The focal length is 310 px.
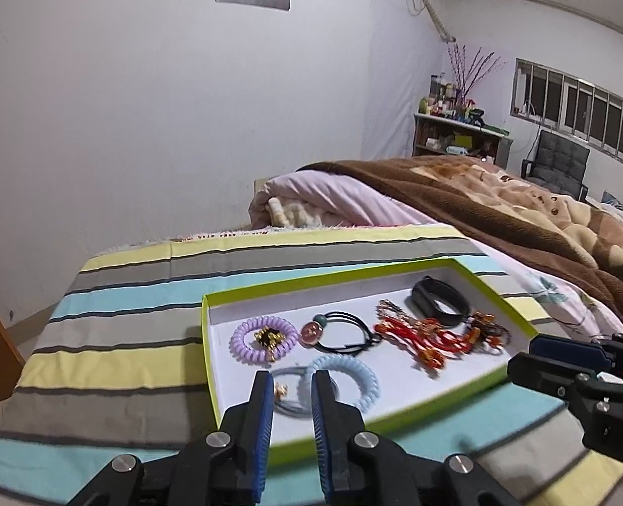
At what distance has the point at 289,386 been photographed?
210mm

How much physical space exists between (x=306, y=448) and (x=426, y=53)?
2.786 meters

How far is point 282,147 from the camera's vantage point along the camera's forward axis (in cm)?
150.0

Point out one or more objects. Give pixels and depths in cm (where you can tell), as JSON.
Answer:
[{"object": "purple coil hair tie", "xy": [264, 346]}, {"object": "blue coil tie", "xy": [348, 381]}, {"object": "striped cloth", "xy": [123, 341], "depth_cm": 23.8}]

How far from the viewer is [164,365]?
22.0 cm

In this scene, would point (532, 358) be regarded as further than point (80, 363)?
No

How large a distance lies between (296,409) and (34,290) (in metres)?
1.255

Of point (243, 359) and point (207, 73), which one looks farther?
point (207, 73)

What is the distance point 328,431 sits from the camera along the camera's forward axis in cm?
7.8

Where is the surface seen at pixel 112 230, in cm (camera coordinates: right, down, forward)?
(-77.8, -11.4, 104.4)

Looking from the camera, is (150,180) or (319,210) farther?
(150,180)

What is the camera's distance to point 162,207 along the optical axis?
3.850 ft

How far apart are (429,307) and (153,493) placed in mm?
280

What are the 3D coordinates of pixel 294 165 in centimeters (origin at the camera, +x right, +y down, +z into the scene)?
(-8.7, -46.5, 159.3)

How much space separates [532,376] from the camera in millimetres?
126

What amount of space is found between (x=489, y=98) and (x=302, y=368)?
9.230 ft

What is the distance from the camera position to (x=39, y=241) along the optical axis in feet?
2.708

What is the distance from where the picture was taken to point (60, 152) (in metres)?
0.786
